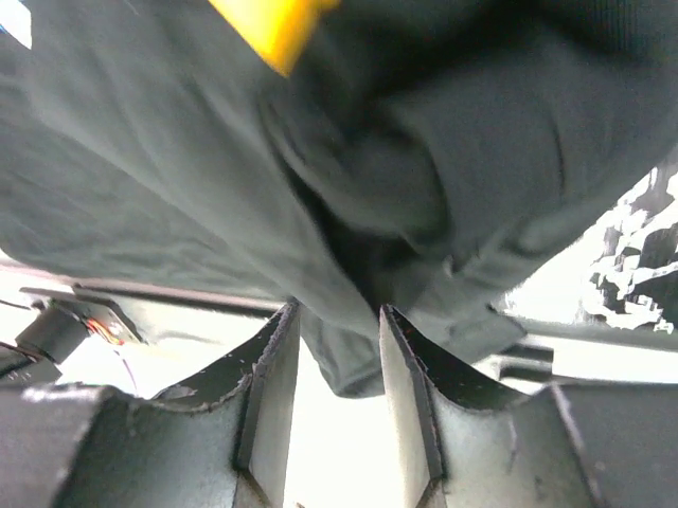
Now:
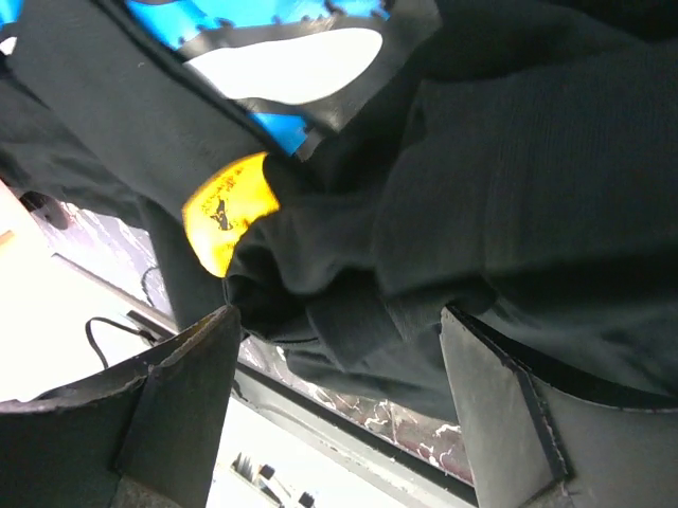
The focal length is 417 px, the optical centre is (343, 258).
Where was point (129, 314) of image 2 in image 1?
[23, 290]
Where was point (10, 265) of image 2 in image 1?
out of view
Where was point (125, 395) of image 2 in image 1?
on the gripper
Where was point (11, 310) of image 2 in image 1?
out of view
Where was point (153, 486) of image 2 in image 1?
on the gripper
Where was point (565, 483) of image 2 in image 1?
on the gripper
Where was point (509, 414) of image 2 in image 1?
on the gripper
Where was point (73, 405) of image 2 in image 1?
on the gripper
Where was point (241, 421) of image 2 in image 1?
hidden
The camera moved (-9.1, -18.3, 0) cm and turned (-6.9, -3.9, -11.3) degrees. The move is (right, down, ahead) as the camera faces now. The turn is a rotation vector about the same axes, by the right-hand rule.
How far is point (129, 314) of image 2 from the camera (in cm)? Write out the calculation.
Same point in image 1: (23, 290)
Lens distortion: small
Corrected for the turn = (23, 290) rotated by (6.9, 3.9, 11.3) degrees = (69, 182)
Disparity in y = 182 − 314 = -132 px
Pixels from centre = 182 − 258 = -76 px
Depth = (focal length × move down − pixels from centre × move ahead) / disparity = (417 × (-18.3) − (-76) × 0) / (-132) = (-7631.1 − 0) / (-132) = -7631.1 / (-132) = 57.8 cm
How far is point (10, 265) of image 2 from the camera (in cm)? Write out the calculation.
Same point in image 1: out of view, so can't triangulate
Depth ≈ 62.3 cm
